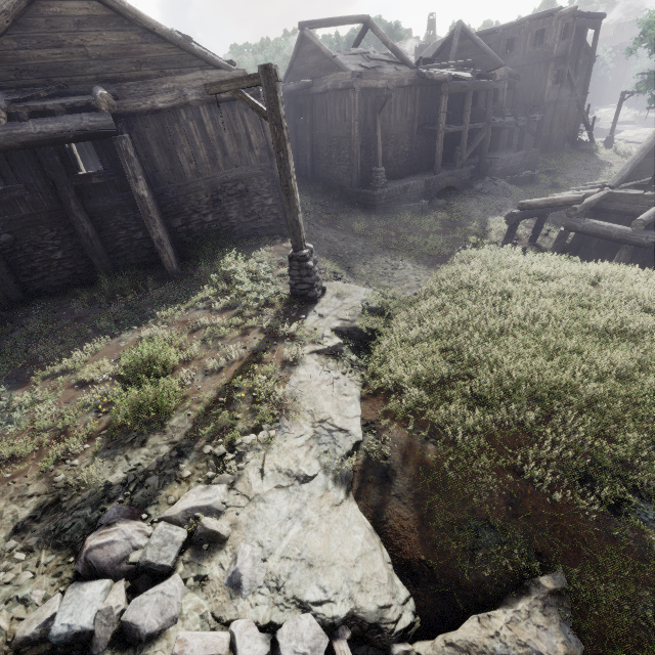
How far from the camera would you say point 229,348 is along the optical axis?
21.5 ft

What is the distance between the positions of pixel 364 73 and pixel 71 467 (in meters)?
22.2

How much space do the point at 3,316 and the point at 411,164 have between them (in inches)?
912

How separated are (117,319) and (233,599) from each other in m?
7.53

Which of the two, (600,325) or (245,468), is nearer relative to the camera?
(245,468)

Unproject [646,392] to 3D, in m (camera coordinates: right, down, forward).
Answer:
(4.01, 0.82, 4.12)

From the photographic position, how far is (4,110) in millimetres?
7441

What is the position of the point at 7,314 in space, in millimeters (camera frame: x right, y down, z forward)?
(-9377, -375, 9602)

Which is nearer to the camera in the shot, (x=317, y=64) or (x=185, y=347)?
(x=185, y=347)

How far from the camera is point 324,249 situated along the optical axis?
1552 cm

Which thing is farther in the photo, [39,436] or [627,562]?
[39,436]

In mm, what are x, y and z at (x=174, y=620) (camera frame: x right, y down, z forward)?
(-1489, 2854, 3188)

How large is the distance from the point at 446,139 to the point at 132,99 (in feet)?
69.4

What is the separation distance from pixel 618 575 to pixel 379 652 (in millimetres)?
2536

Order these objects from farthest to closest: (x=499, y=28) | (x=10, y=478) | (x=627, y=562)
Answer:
(x=499, y=28), (x=10, y=478), (x=627, y=562)

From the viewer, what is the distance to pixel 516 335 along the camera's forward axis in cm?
528

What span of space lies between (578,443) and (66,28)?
14.5m

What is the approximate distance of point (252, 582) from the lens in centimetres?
341

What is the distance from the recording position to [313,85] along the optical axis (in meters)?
21.3

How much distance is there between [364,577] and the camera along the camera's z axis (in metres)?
3.62

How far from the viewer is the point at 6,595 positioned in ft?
11.4

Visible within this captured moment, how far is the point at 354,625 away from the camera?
3355 mm

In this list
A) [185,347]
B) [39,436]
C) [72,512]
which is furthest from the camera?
[185,347]
